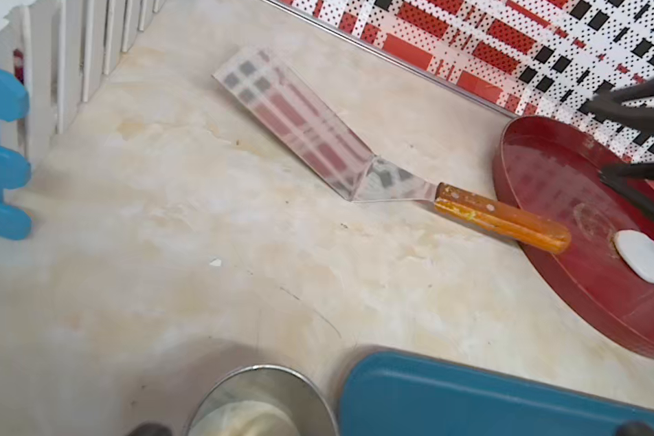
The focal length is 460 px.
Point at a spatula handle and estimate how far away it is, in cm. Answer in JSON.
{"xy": [459, 203], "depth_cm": 39.8}
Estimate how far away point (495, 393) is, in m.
0.305
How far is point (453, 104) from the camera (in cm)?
55.1
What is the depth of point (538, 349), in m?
0.358
